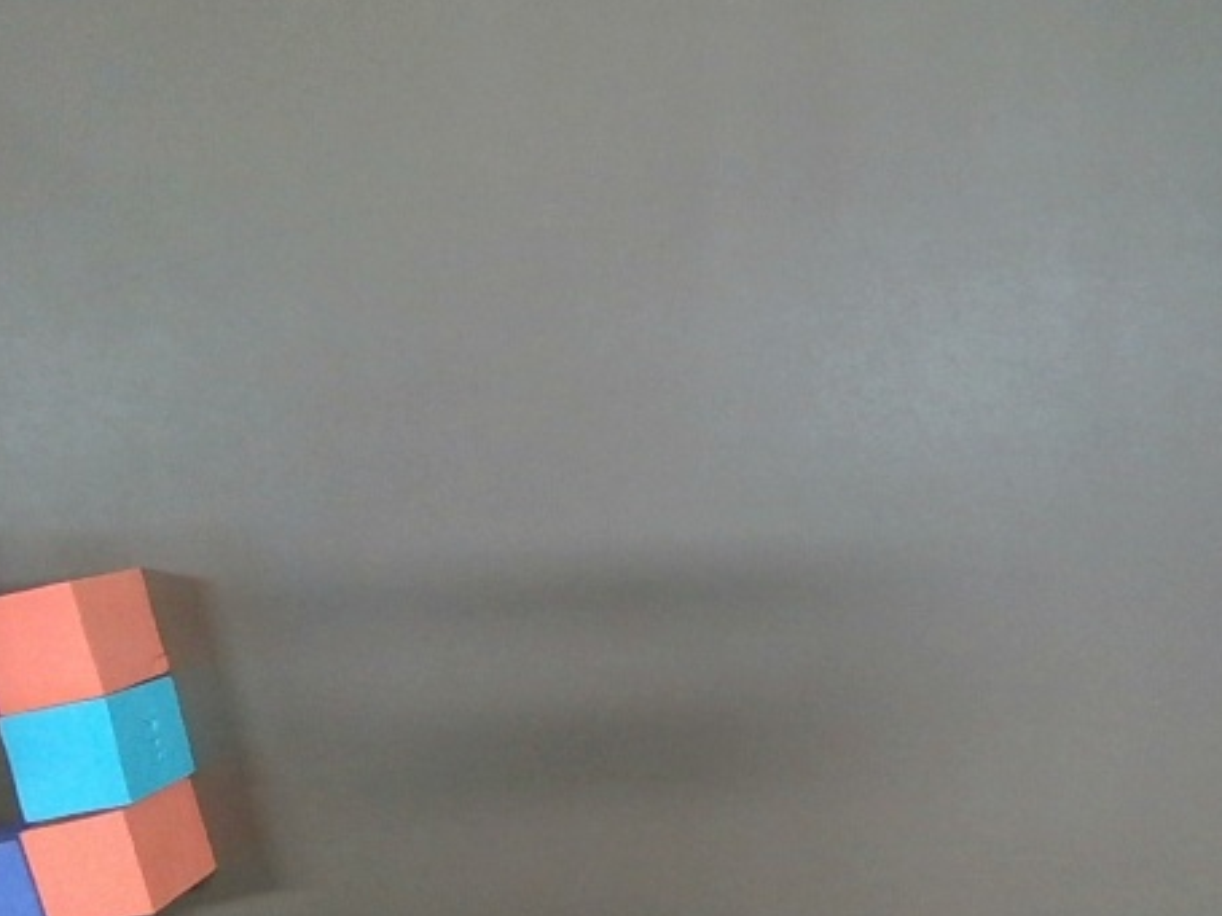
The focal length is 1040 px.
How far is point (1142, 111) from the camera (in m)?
0.531
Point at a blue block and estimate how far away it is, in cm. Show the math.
Pixel: (98, 756)
Endpoints: (86, 702), (112, 807)
Size in pixels = √((112 − 86)² + (807 − 702)²) = 108 px
Real size ≈ 5.6 cm
Depth = focal length × real size / size in pixels = 1040 × 5.6 / 108 = 53.9 cm
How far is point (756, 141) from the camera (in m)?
0.542
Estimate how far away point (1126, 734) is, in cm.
57.4
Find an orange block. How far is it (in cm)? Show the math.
Pixel: (63, 643)
Endpoints: (55, 583), (81, 698)
Size in pixels = √((81 − 55)² + (698 − 583)²) = 118 px
Real size ≈ 6.1 cm
Depth = focal length × real size / size in pixels = 1040 × 6.1 / 118 = 53.8 cm
